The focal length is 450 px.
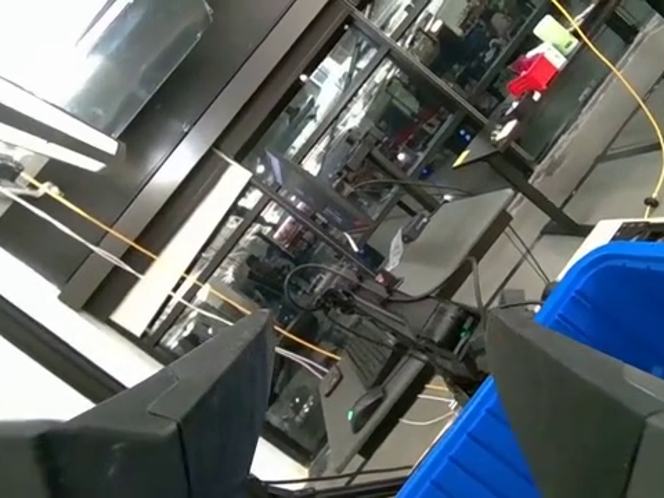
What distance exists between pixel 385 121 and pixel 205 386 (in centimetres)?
371.5

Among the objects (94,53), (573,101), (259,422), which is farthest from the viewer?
(573,101)

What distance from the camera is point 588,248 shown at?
85.4cm

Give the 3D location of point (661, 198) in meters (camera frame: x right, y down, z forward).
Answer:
(1.620, -0.248, 2.143)

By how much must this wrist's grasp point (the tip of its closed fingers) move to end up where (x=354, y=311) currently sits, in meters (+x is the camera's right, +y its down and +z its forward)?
(0.026, 0.089, 0.659)

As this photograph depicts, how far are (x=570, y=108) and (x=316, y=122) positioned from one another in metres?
1.975

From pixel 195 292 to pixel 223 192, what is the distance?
0.791 meters

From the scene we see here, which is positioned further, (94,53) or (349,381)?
(94,53)

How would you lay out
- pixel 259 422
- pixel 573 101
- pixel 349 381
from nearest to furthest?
pixel 259 422
pixel 349 381
pixel 573 101

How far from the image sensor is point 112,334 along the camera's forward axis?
3335 millimetres

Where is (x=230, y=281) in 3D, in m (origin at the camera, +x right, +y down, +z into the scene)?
(-0.786, 0.252, 3.504)

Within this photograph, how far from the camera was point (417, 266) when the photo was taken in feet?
4.199

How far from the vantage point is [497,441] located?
0.469 metres

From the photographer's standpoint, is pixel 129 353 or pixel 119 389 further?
pixel 129 353

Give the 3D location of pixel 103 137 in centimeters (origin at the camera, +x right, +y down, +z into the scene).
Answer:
(-112.9, -54.9, 223.3)

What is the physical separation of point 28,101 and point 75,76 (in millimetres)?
1072

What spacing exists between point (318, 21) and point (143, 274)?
2346 mm

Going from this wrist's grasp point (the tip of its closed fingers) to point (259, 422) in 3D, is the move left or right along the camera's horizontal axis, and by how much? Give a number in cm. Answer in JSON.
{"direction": "left", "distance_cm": 2.8}

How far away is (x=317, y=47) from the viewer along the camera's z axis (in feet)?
11.347

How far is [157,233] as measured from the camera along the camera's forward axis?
3.387 m

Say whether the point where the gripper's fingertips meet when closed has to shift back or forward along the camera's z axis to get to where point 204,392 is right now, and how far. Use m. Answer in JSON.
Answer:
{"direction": "back", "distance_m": 0.043}

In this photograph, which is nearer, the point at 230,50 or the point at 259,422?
the point at 259,422

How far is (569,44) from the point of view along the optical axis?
2.263 metres

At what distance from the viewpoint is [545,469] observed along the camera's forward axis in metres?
0.080

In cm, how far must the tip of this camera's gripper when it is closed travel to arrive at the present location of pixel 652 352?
50.6

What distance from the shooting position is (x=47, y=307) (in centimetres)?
314.6

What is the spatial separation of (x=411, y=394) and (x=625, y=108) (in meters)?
3.087
